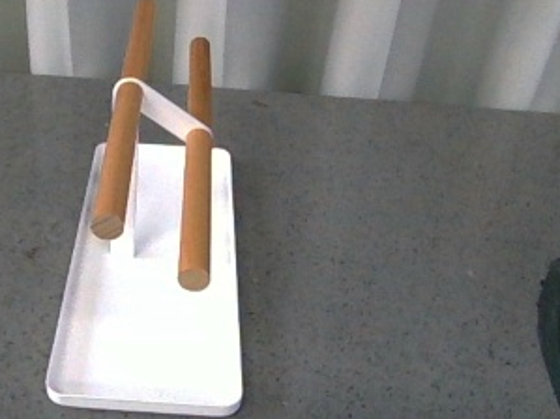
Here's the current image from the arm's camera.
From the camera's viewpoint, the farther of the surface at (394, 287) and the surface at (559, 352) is the surface at (394, 287).
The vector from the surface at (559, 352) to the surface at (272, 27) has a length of 61.4 cm.
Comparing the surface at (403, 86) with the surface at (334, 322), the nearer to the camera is the surface at (334, 322).
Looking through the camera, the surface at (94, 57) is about 68.6 cm away.
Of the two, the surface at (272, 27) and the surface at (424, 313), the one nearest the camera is the surface at (424, 313).
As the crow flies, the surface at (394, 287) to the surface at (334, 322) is 5.8 cm.
